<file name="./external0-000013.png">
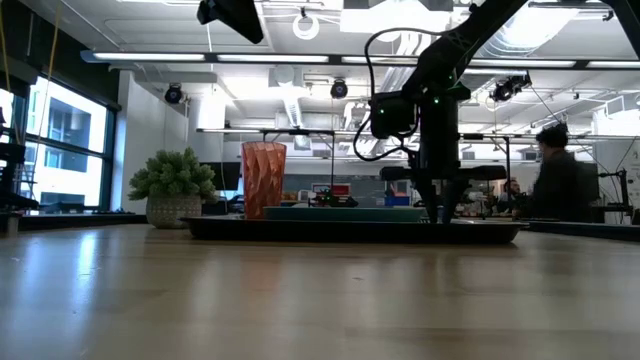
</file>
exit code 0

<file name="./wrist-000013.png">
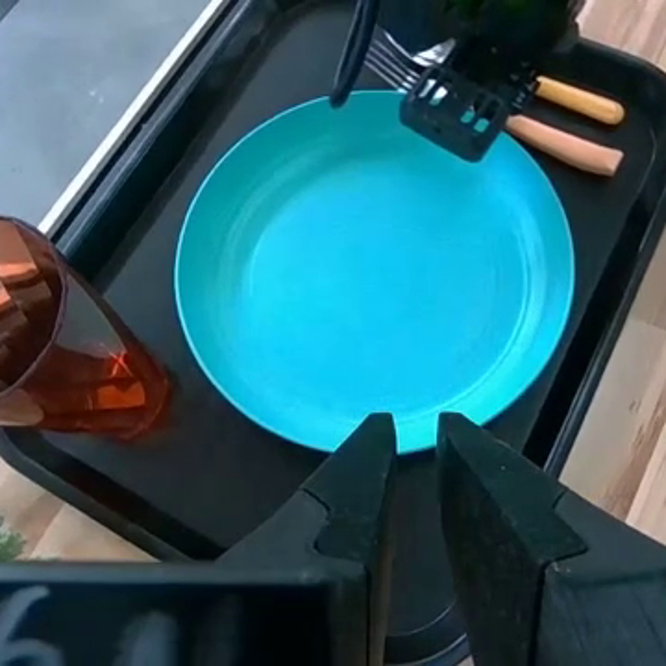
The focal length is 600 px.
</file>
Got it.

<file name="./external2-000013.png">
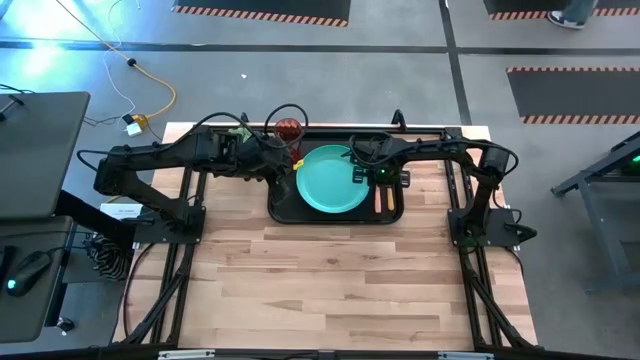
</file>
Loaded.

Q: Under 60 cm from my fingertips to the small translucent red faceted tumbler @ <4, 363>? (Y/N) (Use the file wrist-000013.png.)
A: Y
